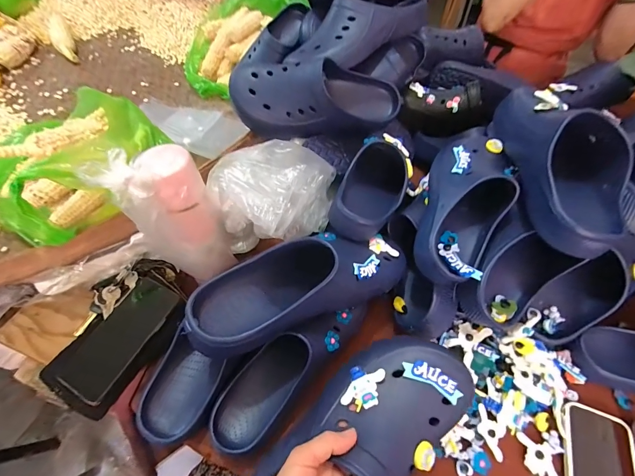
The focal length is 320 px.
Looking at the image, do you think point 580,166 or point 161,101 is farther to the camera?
point 161,101

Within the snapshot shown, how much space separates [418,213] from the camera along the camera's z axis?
1.613 ft

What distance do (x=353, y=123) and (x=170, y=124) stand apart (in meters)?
0.429

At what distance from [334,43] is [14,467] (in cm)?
140.0

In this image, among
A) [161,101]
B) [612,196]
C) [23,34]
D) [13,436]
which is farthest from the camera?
[13,436]

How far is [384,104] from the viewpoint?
0.608 metres

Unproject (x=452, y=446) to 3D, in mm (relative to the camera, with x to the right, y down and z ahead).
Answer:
(175, 270, 409)

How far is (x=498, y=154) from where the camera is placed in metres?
0.495

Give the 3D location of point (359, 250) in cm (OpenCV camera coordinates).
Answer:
(6.1, 1.7, 45.4)

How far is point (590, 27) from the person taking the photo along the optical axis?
976mm

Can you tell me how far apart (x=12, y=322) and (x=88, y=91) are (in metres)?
0.389

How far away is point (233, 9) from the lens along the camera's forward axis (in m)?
0.840

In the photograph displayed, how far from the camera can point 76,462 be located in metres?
0.940

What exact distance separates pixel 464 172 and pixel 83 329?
24.03 inches

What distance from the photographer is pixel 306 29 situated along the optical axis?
0.682 m

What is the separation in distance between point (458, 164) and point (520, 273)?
18.4 centimetres

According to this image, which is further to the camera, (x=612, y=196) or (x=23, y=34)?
(x=23, y=34)

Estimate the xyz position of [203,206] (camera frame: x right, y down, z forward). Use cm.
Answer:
(-14.7, -4.1, 40.7)

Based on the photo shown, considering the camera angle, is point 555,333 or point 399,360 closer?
point 399,360

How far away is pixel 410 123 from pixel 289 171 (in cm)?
46.7

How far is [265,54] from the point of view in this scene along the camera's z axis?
685mm

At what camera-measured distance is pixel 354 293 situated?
0.449 meters

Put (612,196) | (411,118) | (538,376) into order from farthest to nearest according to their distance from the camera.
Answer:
(411,118)
(538,376)
(612,196)
